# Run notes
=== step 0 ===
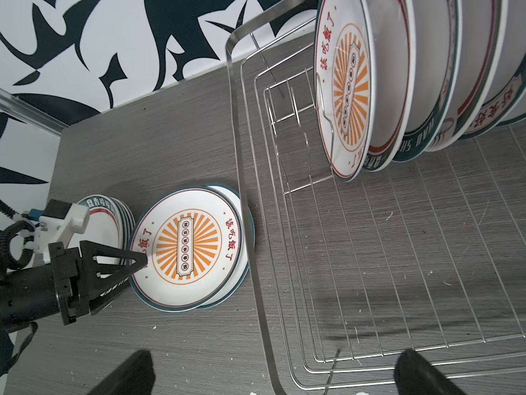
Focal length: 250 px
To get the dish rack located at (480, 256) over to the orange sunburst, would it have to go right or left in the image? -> Left
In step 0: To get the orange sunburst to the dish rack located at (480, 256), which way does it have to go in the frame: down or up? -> Down
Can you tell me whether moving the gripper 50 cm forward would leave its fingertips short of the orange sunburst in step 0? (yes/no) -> No
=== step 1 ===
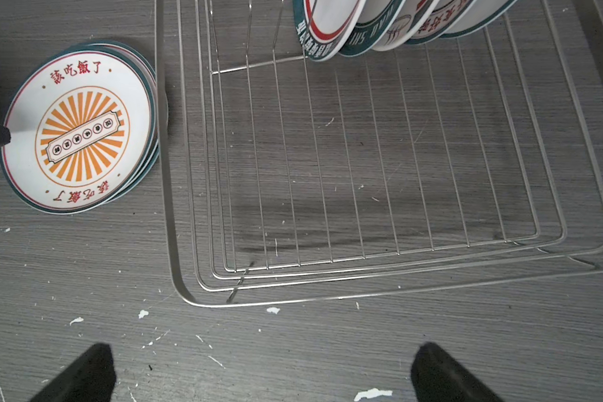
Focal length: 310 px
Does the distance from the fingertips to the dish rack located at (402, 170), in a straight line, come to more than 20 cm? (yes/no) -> Yes
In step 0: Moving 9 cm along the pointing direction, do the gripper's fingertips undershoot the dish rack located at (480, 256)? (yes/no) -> Yes
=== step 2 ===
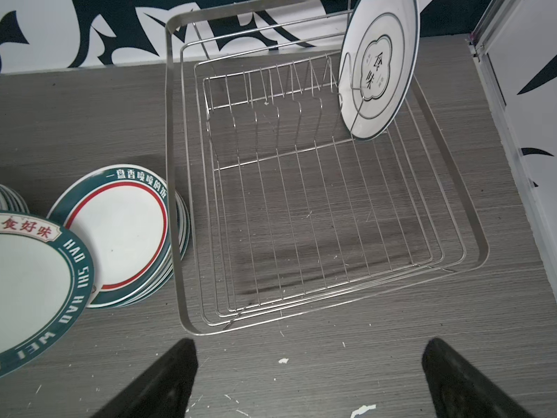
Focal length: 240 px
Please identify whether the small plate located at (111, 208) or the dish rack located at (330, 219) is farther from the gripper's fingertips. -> The small plate
